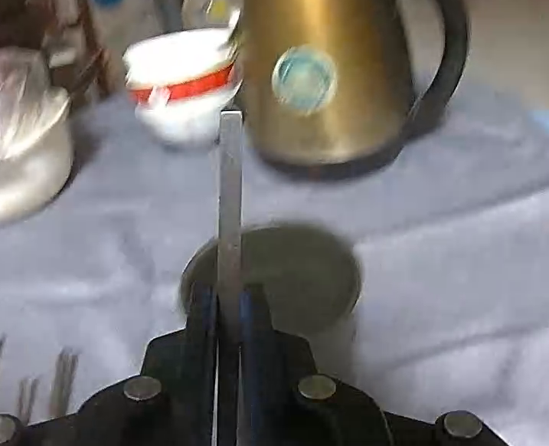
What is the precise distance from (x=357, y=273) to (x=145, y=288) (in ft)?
0.659

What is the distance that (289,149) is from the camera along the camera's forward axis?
41.2 cm

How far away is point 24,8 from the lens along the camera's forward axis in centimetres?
75.2

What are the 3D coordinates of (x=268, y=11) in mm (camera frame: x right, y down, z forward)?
(-2, -172, 360)

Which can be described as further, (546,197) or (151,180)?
(151,180)

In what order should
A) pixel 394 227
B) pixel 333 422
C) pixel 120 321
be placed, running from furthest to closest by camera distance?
pixel 394 227, pixel 120 321, pixel 333 422

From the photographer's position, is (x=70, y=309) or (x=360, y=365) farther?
(x=70, y=309)

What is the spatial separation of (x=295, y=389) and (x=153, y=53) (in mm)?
432

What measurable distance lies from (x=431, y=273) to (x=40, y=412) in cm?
28.4

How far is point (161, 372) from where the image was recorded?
9.5cm

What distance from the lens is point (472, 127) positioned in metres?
0.461

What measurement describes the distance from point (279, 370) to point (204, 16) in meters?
2.559

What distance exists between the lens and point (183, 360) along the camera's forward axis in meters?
0.098

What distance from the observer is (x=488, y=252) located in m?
0.328

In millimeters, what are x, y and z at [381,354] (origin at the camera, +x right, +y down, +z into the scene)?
(67, 82, 281)

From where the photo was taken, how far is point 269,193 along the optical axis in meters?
0.424

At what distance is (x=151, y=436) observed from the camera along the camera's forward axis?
0.079 m

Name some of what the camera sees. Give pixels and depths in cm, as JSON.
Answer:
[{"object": "brass kettle", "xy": [322, 83], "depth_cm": 36.5}]
